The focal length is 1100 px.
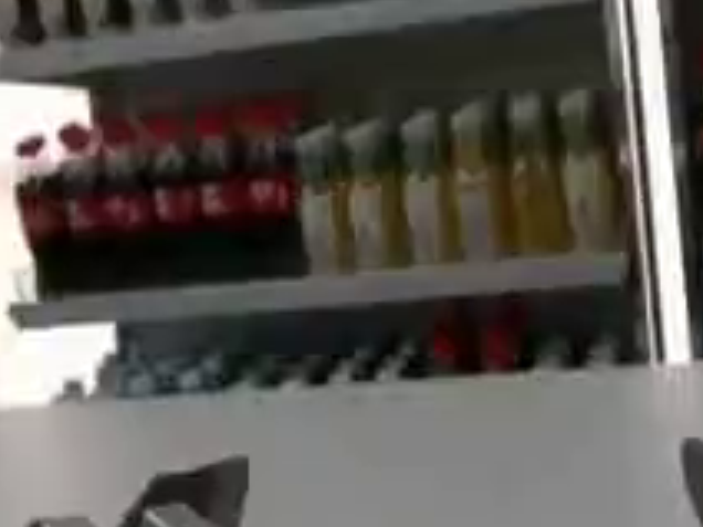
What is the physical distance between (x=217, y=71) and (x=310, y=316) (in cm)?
44.0

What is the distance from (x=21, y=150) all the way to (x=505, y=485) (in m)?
1.287

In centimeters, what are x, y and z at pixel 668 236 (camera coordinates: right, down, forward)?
(36.8, -3.0, 124.7)

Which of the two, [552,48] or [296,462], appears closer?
[296,462]

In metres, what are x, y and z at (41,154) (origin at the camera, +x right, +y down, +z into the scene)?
(-0.446, -0.159, 1.639)

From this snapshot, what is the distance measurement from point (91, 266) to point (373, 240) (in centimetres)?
44.0

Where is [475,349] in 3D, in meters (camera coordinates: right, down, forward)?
(0.173, 0.118, 1.503)

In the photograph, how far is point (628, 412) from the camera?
0.579 meters

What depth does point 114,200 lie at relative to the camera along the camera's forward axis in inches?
62.42

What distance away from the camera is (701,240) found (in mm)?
1292

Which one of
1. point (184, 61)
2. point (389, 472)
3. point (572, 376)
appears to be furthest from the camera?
point (184, 61)

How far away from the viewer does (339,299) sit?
149.1 cm

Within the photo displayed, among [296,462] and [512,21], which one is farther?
[512,21]

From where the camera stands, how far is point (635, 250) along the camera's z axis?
1265 mm

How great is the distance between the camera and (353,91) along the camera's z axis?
5.896 feet

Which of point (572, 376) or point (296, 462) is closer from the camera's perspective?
point (296, 462)

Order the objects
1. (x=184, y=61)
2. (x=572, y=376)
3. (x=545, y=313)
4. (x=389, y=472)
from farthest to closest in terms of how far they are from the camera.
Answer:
(x=184, y=61) > (x=545, y=313) > (x=572, y=376) > (x=389, y=472)

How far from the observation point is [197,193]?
154.8 centimetres

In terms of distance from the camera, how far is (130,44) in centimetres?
154.1

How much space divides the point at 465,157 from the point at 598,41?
1.367 ft

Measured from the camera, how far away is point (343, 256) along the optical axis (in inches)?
59.19

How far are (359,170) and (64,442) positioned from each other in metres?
0.854

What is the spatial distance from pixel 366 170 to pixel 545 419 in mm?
923
